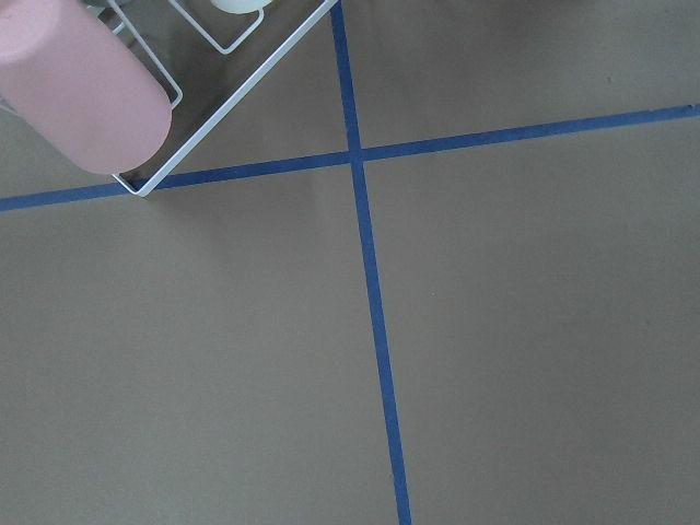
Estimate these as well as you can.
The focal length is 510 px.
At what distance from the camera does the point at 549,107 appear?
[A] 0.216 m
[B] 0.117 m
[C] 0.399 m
[C] 0.399 m

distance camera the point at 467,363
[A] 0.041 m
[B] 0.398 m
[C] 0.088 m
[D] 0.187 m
[B] 0.398 m

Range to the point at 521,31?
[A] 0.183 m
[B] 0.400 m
[B] 0.400 m

